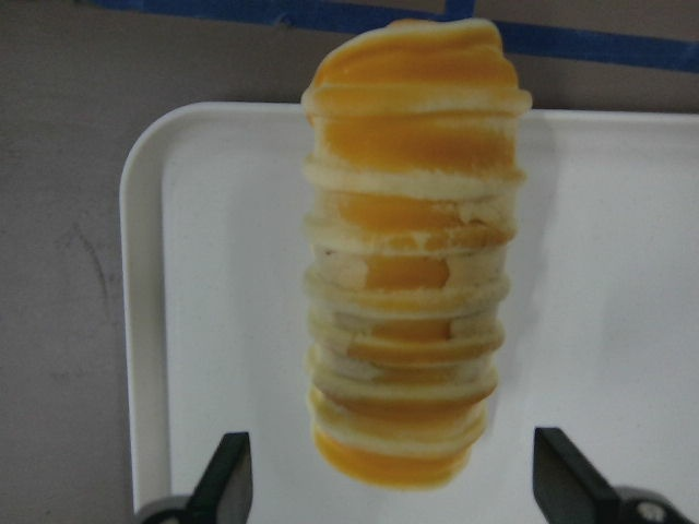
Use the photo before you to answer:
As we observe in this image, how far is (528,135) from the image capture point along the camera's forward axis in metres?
0.18

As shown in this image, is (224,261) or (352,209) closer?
(352,209)

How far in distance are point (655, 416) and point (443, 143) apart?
14.7 cm

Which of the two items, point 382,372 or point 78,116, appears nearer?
point 382,372

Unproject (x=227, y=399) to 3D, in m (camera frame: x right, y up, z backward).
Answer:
(-0.050, -0.056, -0.206)

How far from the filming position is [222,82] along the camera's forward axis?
7.33 inches

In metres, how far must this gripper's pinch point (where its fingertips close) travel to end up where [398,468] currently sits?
0.01

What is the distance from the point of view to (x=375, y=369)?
0.510ft

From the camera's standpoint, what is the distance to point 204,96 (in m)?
0.19

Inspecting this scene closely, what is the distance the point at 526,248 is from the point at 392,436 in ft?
0.28

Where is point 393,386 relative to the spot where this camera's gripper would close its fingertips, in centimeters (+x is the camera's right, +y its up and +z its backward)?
(0.1, 1.9, 0.5)

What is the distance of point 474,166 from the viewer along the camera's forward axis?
0.14 m

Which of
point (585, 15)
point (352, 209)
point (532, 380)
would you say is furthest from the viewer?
point (532, 380)

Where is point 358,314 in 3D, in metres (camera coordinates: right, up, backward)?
(0.002, -0.016, -0.150)

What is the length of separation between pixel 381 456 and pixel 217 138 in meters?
0.12

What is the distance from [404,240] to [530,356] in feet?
0.29

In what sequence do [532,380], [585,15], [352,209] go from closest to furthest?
[352,209], [585,15], [532,380]

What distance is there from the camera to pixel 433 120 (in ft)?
0.44

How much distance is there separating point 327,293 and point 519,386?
95 millimetres

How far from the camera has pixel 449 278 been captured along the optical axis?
147 millimetres

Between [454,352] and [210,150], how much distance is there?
0.373ft

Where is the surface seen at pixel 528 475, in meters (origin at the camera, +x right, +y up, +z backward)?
(0.072, -0.087, -0.206)

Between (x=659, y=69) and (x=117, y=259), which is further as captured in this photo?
(x=117, y=259)

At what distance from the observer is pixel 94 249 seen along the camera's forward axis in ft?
0.66

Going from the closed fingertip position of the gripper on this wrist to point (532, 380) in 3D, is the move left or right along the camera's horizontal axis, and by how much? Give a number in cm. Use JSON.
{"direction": "right", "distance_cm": 5.9}

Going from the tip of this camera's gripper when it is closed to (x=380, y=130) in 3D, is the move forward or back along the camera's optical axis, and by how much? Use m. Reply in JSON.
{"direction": "back", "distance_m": 0.024}

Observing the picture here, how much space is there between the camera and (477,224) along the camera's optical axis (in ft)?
0.47
